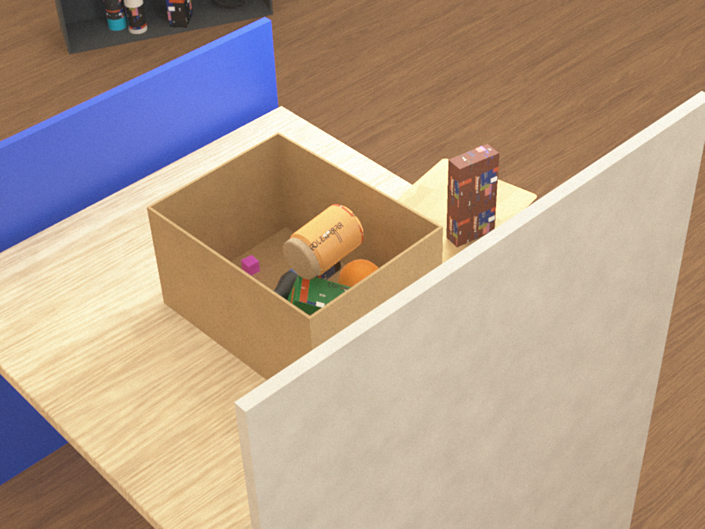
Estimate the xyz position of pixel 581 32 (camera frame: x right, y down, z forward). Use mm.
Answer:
(758, -768, 4014)

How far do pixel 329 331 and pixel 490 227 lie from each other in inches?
21.32

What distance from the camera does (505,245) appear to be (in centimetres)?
155.3

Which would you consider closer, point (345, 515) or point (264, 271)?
point (345, 515)

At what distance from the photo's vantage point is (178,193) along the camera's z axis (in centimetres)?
207.1

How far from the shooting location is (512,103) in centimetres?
371.0

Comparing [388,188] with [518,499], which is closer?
[518,499]

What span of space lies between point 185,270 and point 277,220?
306 millimetres

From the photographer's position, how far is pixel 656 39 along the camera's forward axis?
396.7 cm

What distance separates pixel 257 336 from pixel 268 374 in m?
0.079

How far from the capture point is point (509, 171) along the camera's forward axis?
344.7cm

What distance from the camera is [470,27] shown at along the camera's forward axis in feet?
13.324

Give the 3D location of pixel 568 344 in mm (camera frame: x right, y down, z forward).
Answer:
(326, 120, 1827)

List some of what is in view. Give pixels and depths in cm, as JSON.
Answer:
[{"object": "block", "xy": [250, 265], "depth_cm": 221.2}, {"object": "box", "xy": [471, 195], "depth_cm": 220.9}]

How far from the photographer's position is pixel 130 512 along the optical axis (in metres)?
2.577

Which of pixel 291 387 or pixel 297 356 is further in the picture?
pixel 297 356

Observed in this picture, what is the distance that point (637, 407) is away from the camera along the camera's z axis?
2154 millimetres

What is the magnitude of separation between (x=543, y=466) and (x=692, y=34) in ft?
7.925
